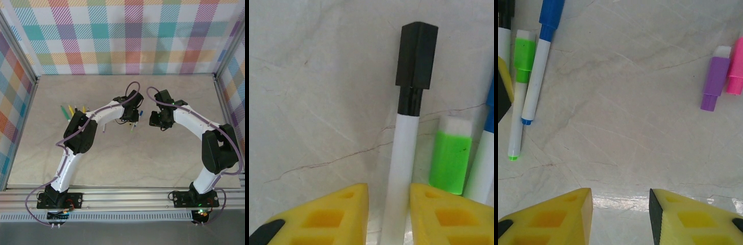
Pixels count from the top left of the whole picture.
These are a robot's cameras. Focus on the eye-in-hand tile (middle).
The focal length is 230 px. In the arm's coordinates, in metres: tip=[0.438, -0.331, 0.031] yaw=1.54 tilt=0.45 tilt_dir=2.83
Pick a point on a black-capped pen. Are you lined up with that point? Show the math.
Black-capped pen: at (399, 166)
Going straight down, the gripper lands at: (389, 195)
Gap right in the picture: about 0.004 m
Gap up in the picture: about 0.013 m
Picture right, in the arm's axes = (cos(yaw), sin(yaw)) = (cos(1.54), sin(1.54)) = (0.031, 1.000)
Picture up, in the arm's axes = (-sin(yaw), cos(yaw)) = (-1.000, 0.031)
Move = gap right * picture right + gap up * picture up = 0.004 * (0.031, 1.000) + 0.013 * (-1.000, 0.031) = (-0.013, 0.004) m
Goal = tip + move = (0.438, -0.331) + (-0.013, 0.004) = (0.425, -0.327) m
Length of the move = sqrt((-0.013)^2 + 0.004^2) = 0.014 m
Lined up (within 0.02 m)? 0.014 < 0.02, so yes
